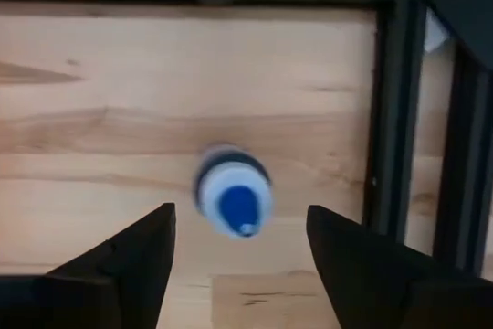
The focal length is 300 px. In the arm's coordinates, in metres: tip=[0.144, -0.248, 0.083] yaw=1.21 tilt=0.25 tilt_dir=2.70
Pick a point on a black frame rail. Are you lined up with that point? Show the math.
Black frame rail: pixel (393, 137)
Where the gripper would land: (227, 177)
Gap right in the image ≈ 0.105 m
Gap up in the image ≈ 0.028 m
Image right, in the arm's axes = (cos(yaw), sin(yaw)) = (cos(1.21), sin(1.21)) = (0.353, 0.936)
Image up, in the arm's axes = (-sin(yaw), cos(yaw)) = (-0.936, 0.353)
Move = gap right · image right + gap up · image up = 0.105 · (0.353, 0.936) + 0.028 · (-0.936, 0.353) = (0.011, 0.108) m
New position = tip + move = (0.144, -0.248) + (0.011, 0.108) = (0.155, -0.140) m
Length of the move = √(0.011² + 0.108²) = 0.109 m
Lined up (within 0.02 m)? 0.109 ≥ 0.02, so no
